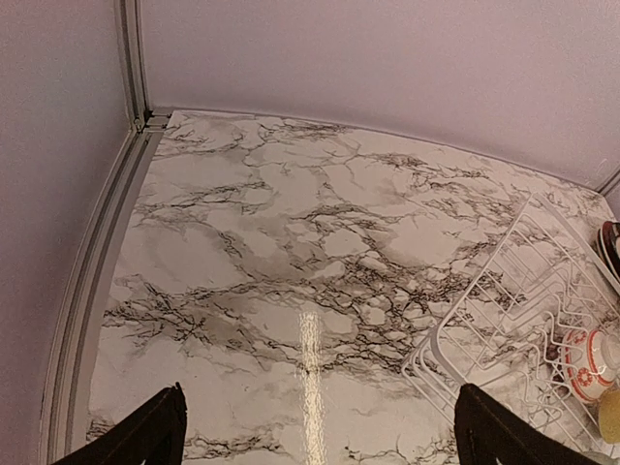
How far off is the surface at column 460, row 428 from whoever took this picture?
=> About 8.6 cm.
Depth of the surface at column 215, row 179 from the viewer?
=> 41.4 cm from the camera.
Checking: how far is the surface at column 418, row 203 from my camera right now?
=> About 46.9 cm from the camera.
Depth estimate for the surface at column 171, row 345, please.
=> The camera is 28.5 cm from the surface at column 171, row 345.
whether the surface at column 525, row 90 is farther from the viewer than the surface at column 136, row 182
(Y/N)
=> Y
